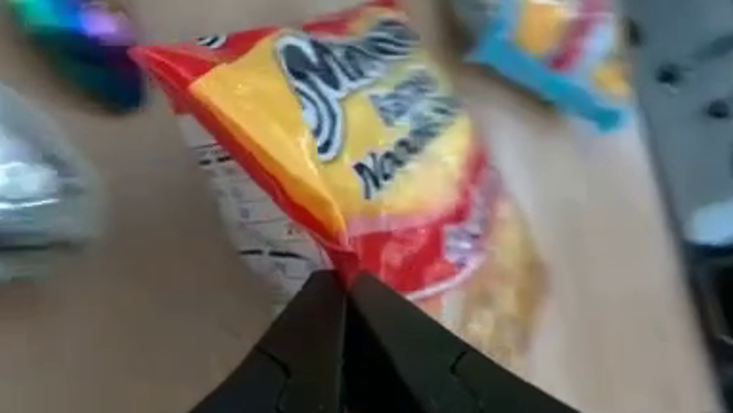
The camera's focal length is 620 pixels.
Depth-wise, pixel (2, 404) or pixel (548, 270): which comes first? Pixel (2, 404) is nearer the lens.
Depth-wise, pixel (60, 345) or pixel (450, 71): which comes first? Pixel (60, 345) is nearer the lens.
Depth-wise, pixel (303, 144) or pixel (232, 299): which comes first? Pixel (303, 144) is nearer the lens.
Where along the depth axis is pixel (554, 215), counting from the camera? I'd estimate 28.0 centimeters.
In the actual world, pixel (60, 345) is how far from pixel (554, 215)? They're about 21.6 centimeters apart.
